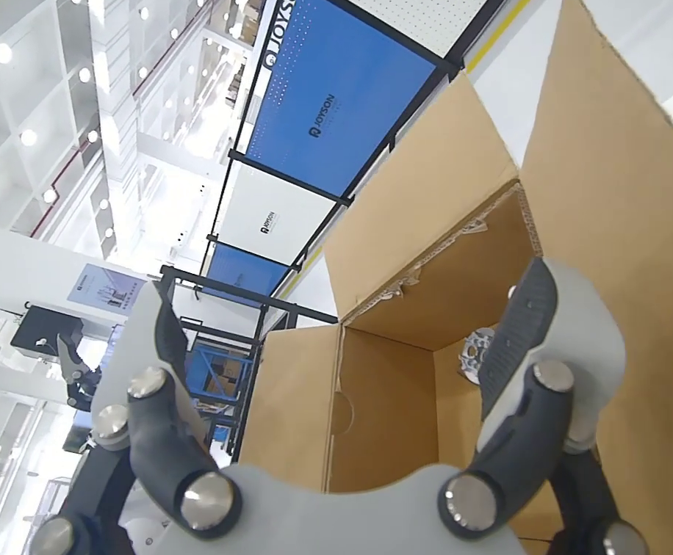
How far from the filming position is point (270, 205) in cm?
323.9

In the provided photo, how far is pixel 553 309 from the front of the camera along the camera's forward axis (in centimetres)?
7.9

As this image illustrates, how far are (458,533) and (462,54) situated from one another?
8.039 feet

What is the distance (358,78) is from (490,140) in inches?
87.82

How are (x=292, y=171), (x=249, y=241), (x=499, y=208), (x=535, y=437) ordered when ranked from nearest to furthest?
(x=535, y=437)
(x=499, y=208)
(x=292, y=171)
(x=249, y=241)

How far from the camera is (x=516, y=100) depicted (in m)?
1.431

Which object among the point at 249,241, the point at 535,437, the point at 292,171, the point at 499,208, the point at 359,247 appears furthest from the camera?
the point at 249,241

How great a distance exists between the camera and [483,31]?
185.4cm

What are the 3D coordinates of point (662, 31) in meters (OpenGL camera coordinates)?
(0.985, 0.736, -0.890)

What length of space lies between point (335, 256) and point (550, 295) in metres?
0.416

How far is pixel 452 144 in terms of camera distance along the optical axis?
295 millimetres

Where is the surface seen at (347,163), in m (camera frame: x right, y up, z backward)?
(0.072, 0.862, -2.755)

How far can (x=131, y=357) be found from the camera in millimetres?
93

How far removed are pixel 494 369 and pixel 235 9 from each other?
7.380 m

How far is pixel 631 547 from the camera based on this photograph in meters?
0.063

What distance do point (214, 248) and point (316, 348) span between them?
3.482 m

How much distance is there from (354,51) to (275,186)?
1358mm

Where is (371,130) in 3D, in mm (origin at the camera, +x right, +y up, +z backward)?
(242, 1032, -2489)

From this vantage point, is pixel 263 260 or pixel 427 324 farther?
pixel 263 260

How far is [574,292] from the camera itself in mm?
81

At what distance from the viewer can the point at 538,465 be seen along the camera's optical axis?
6.3 centimetres

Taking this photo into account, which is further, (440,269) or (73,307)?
(73,307)

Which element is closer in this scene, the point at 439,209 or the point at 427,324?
the point at 439,209
